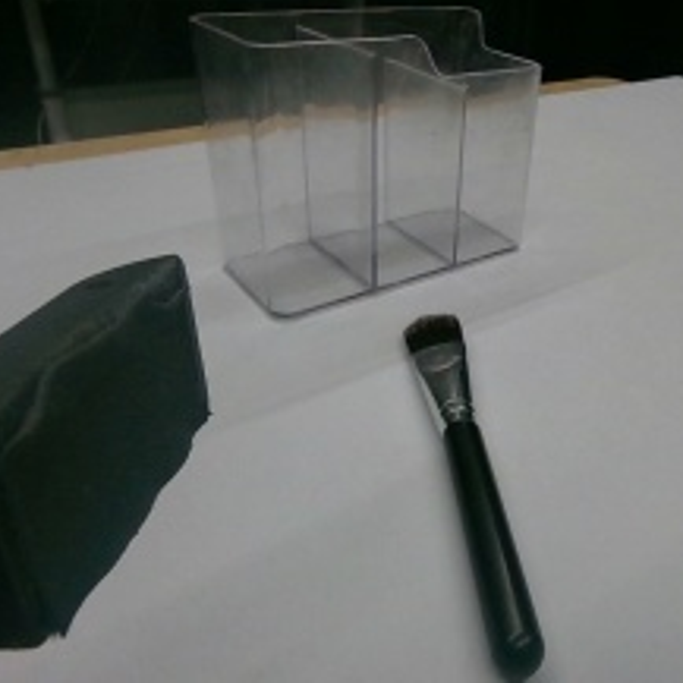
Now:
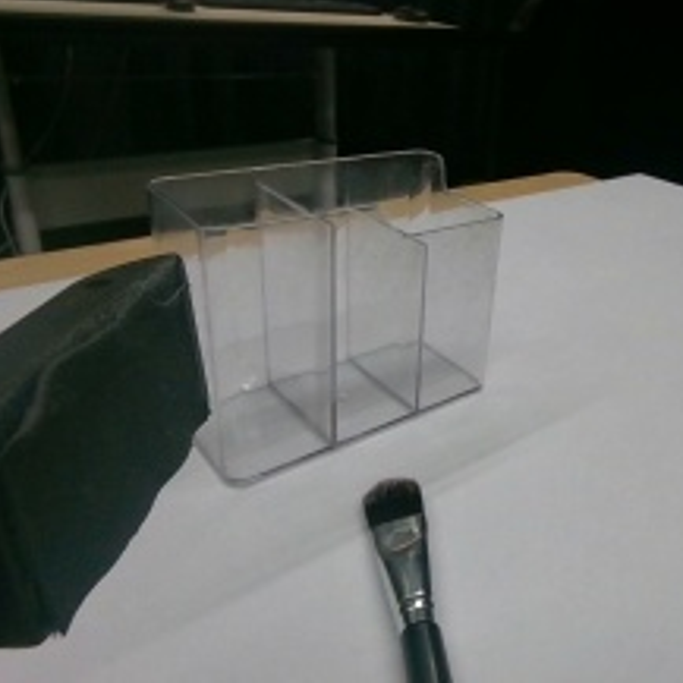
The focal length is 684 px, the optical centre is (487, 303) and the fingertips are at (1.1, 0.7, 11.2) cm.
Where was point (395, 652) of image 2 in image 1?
[437, 449]
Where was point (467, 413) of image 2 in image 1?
[504, 269]
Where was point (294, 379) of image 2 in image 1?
[335, 236]
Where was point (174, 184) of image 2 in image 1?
[216, 20]
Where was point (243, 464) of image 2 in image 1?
[288, 302]
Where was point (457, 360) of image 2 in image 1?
[494, 225]
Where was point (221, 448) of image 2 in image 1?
[267, 289]
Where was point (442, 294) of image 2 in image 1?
[479, 166]
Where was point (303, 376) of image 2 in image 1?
[344, 234]
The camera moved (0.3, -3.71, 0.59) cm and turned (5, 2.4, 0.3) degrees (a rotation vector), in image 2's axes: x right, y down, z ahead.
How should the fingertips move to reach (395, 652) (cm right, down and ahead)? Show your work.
In image 1: (437, 449)
Lens distortion: small
With the camera's turn undone = (437, 449) rotated by (-5, -2.4, -0.3) degrees = (408, 514)
Shift in y = 514 - 652 = -138 px
Pixels from centre = 514 - 303 = 211 px
Depth = (focal length × move down - pixels from centre × move ahead) / shift = (684 × (-3.71) - 211 × 0.59) / (-138) = (-2537.64 - 124.49) / (-138) = -2662.13 / (-138) = 19.3 cm
Right of the camera = (x - centre x) × depth / focal length = (395 - 487) × 19.3 / 684 = -2.6 cm
Down from the camera = (y - centre y) × depth / focal length = (652 - 303) × 19.3 / 684 = 9.8 cm
From the fingertips = (right, down, depth) - fingertips = (-2.6, 9.8, 19.3) - (1.1, 0.7, 11.2) = (-3.7, 9.1, 8.1) cm
Between the fingers? no
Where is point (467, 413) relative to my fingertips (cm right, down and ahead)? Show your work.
In image 1: (504, 269)
Lens distortion: small
With the camera's turn undone = (504, 269) rotated by (-5, -2.4, -0.3) degrees = (475, 329)
Shift in y = 329 - 413 = -84 px
Pixels from centre = 329 - 303 = 26 px
Depth = (focal length × move down - pixels from centre × move ahead) / shift = (684 × (-3.71) - 26 × 0.59) / (-84) = (-2537.64 - 15.34) / (-84) = -2552.98 / (-84) = 30.4 cm
Right of the camera = (x - centre x) × depth / focal length = (467 - 487) × 30.4 / 684 = -0.9 cm
Down from the camera = (y - centre y) × depth / focal length = (413 - 303) × 30.4 / 684 = 4.9 cm
From the fingertips = (right, down, depth) - fingertips = (-0.9, 4.9, 30.4) - (1.1, 0.7, 11.2) = (-2.0, 4.2, 19.2) cm
Between the fingers? no
